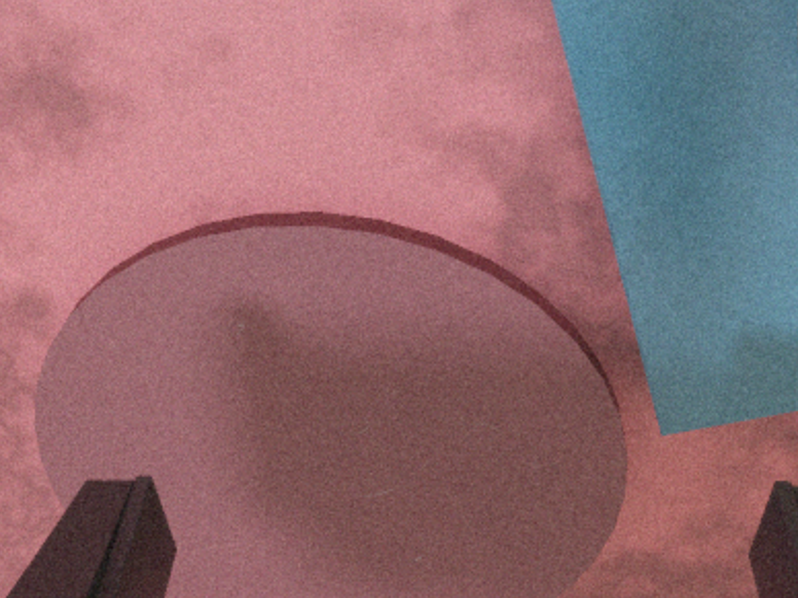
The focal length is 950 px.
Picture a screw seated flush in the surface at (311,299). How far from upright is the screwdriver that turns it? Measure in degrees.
0
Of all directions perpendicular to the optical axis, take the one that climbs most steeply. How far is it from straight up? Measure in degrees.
54
